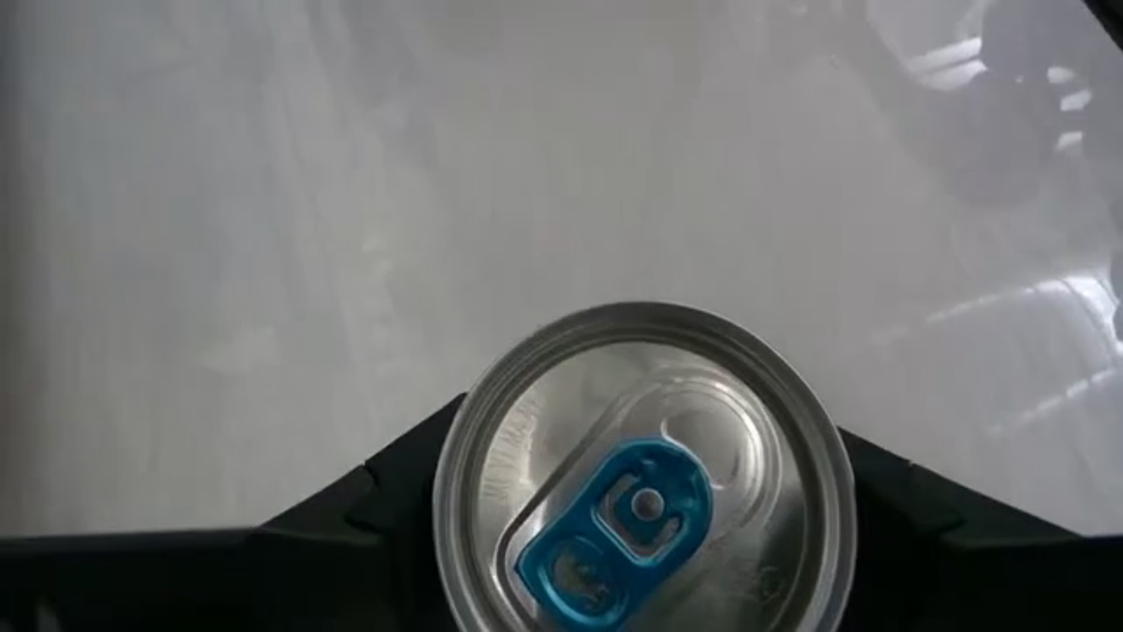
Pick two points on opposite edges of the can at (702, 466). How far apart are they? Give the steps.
Physical size ~ 5.3 cm
Opposite edges: (439, 466), (848, 466)
Size in the image = 848 - 439 = 409 px
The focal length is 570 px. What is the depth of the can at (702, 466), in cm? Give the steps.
Depth = focal length * physical size / size in the image = 570 * 5.3 / 409 = 7.4 cm
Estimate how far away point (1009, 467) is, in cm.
21.7
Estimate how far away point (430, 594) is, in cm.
7.1
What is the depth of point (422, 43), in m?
0.27
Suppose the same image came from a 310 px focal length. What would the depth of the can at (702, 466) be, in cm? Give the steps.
Depth = focal length * physical size / size in the image = 310 * 5.3 / 409 = 4.0 cm
